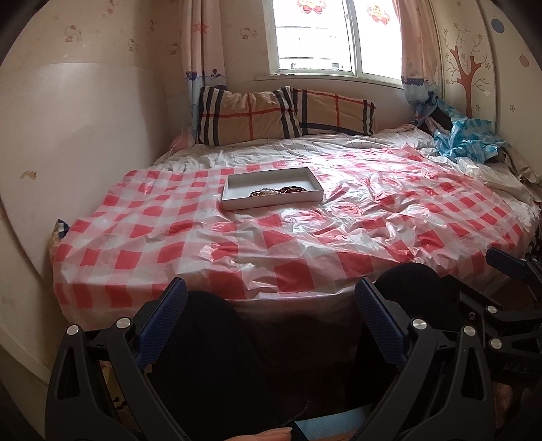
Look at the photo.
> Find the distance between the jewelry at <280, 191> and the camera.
Around 63.3 centimeters.
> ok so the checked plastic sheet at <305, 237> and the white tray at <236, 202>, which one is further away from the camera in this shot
My answer is the white tray.
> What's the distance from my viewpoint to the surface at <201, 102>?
It's about 110.9 centimeters away.
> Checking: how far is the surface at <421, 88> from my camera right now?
Roughly 101.4 centimeters.
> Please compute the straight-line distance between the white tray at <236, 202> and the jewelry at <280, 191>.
That's roughly 14.4 centimeters.
